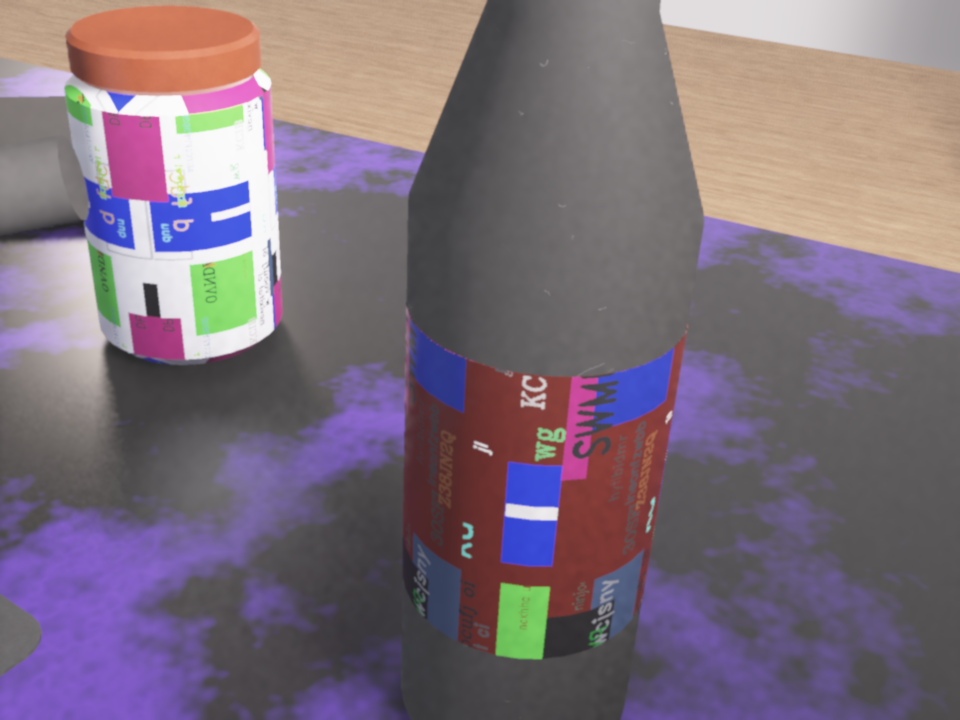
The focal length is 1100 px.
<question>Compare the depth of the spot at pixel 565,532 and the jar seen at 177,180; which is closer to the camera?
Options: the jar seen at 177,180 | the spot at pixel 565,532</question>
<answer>the spot at pixel 565,532</answer>
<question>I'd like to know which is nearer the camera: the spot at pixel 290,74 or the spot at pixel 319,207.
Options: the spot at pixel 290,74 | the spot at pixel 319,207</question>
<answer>the spot at pixel 319,207</answer>
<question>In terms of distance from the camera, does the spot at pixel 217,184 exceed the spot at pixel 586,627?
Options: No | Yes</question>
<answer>Yes</answer>
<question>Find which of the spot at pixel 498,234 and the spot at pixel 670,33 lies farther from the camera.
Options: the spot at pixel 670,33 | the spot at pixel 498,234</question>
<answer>the spot at pixel 670,33</answer>
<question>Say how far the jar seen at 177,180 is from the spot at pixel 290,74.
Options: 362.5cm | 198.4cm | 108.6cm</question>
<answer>362.5cm</answer>
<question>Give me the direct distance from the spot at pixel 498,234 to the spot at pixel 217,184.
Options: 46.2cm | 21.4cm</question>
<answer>21.4cm</answer>
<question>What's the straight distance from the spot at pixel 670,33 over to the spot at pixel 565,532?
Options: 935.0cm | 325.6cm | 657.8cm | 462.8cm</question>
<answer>462.8cm</answer>
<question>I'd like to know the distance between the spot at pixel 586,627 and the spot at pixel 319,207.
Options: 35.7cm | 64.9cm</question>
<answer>35.7cm</answer>
